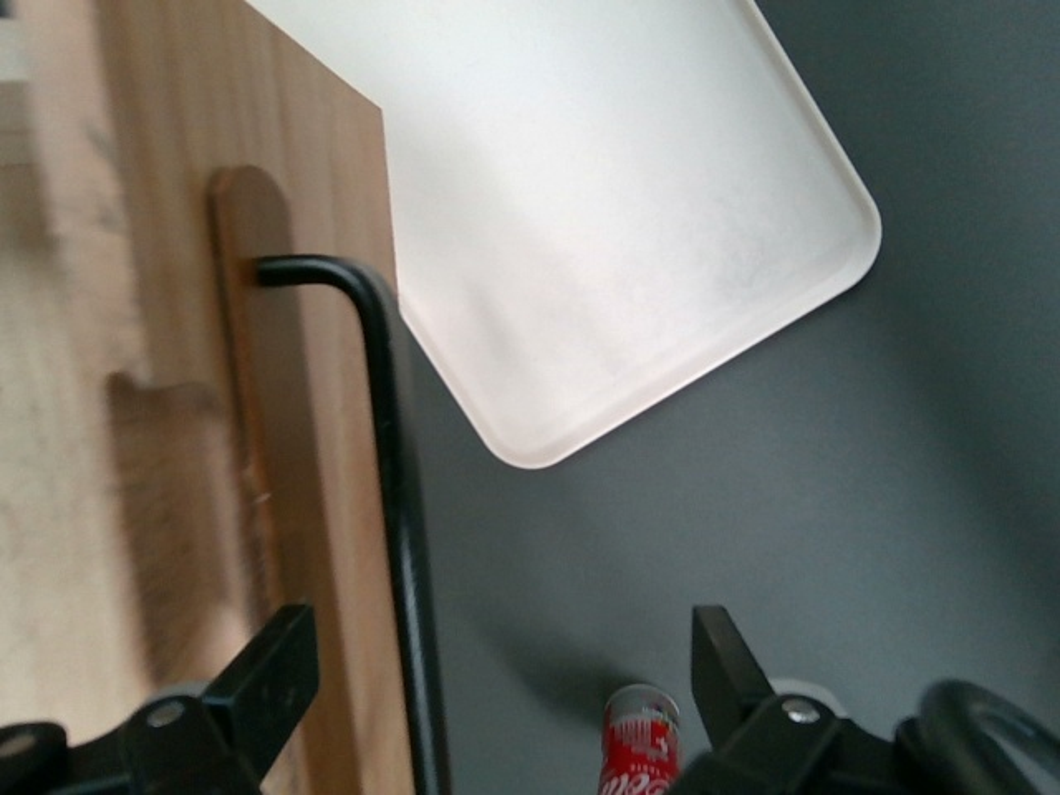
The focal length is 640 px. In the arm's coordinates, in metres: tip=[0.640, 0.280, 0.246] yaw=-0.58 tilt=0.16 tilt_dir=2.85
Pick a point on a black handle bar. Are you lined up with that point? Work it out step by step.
Black handle bar: pixel (403, 562)
Going straight down, the gripper lands at: (585, 411)
Offset right in the image ≈ -0.020 m
Offset up in the image ≈ 0.017 m, ignoring height (the point only appears below the landing spot because of the viewpoint)
Image right, in the arm's axes = (cos(yaw), sin(yaw)) = (cos(-0.58), sin(-0.58)) = (0.836, -0.548)
Image up, in the arm's axes = (-sin(yaw), cos(yaw)) = (0.548, 0.836)
Move = offset right × image right + offset up × image up = -0.020 × (0.836, -0.548) + 0.017 × (0.548, 0.836) = (-0.007, 0.025) m
Goal = tip + move = (0.640, 0.280) + (-0.007, 0.025) = (0.633, 0.305) m
Length of the move = √((-0.007)² + 0.025²) = 0.026 m
Lined up (within 0.02 m)? 0.026 ≥ 0.02, so no
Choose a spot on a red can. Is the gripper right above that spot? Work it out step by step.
Red can: pixel (640, 744)
Going straight down, the gripper lands at: (585, 411)
Offset right in the image ≈ 0.036 m
Offset up in the image ≈ -0.203 m
Image right, in the arm's axes = (cos(yaw), sin(yaw)) = (cos(-0.58), sin(-0.58)) = (0.836, -0.548)
Image up, in the arm's axes = (-sin(yaw), cos(yaw)) = (0.548, 0.836)
Move = offset right × image right + offset up × image up = 0.036 × (0.836, -0.548) + (-0.203) × (0.548, 0.836) = (-0.081, -0.189) m
Goal = tip + move = (0.640, 0.280) + (-0.081, -0.189) = (0.559, 0.091) m
Length of the move = √((-0.081)² + (-0.189)²) = 0.206 m
Lined up (within 0.02 m)? 0.206 ≥ 0.02, so no
